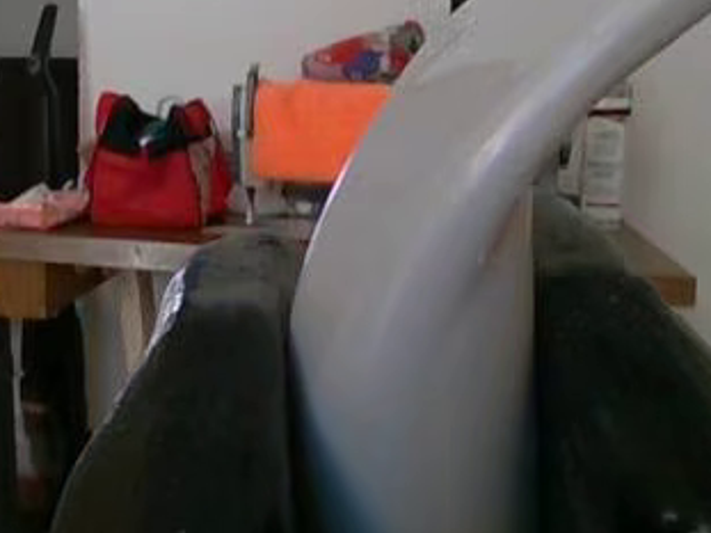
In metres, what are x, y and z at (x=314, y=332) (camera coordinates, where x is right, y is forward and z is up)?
(-0.003, 0.072, -0.005)

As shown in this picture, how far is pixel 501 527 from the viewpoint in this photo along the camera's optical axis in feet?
0.230

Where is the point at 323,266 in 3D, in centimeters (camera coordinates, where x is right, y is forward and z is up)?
(-0.3, 7.2, 0.0)

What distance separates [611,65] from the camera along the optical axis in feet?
0.220

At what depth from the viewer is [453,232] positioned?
0.064 meters

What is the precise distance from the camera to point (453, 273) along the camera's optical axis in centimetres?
6.4

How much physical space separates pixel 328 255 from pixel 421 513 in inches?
0.80

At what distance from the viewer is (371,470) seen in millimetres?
68

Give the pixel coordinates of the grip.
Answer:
(442, 376)

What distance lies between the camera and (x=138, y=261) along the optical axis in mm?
1060

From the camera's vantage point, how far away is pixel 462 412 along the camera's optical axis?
0.219 ft

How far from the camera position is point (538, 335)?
71 millimetres
